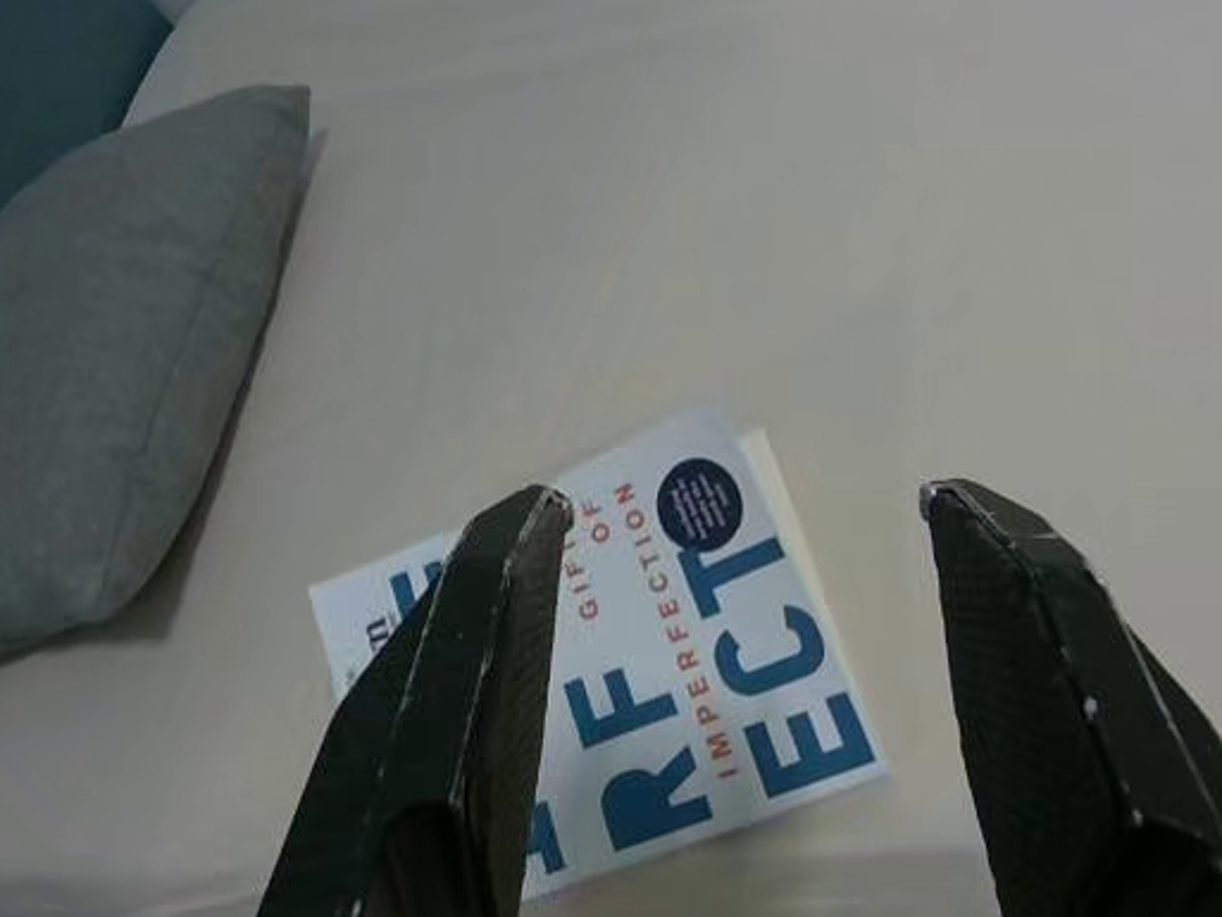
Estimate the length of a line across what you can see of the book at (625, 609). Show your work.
Actual span ≈ 14.7 cm
Endpoints: (574, 468), (708, 837)
Span in pixels = √((708 − 574)² + (837 − 468)²) = 393 px
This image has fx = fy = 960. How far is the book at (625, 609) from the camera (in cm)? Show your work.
Distance from the camera = focal length × actual span ÷ span in pixels = 960 × 14.7 ÷ 393 = 35.9 cm
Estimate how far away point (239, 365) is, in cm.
57.9
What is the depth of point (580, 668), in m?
0.366
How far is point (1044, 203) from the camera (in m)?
0.438
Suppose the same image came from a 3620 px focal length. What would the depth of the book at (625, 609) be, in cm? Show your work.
Distance from the camera = focal length × actual span ÷ span in pixels = 3620 × 14.7 ÷ 393 = 135.4 cm
